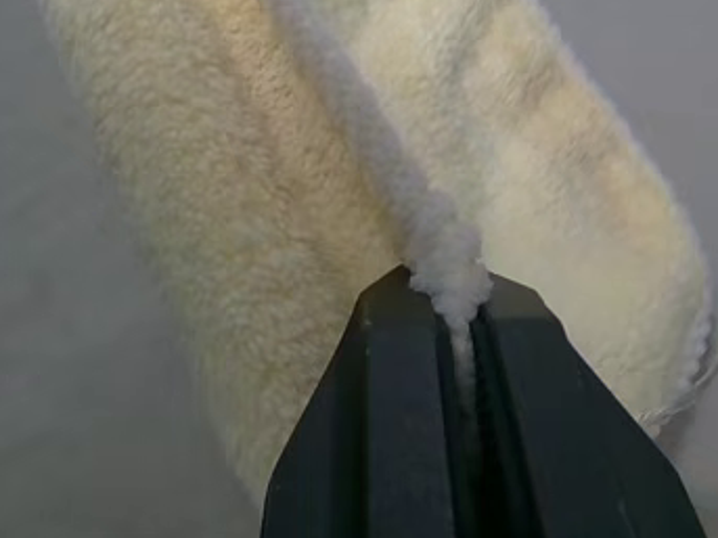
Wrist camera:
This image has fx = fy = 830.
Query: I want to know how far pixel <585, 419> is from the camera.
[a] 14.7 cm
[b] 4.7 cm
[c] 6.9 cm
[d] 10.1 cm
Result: [c] 6.9 cm
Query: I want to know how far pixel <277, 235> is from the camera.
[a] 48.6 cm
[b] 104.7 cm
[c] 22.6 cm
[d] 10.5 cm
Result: [d] 10.5 cm
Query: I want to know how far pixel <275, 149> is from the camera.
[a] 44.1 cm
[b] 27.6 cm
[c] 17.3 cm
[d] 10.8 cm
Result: [d] 10.8 cm
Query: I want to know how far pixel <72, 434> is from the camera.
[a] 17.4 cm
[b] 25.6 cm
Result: [a] 17.4 cm
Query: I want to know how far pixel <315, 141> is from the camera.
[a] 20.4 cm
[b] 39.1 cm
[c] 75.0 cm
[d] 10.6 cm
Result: [d] 10.6 cm
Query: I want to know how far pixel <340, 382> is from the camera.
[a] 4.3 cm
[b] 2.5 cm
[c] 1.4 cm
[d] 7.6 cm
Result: [d] 7.6 cm
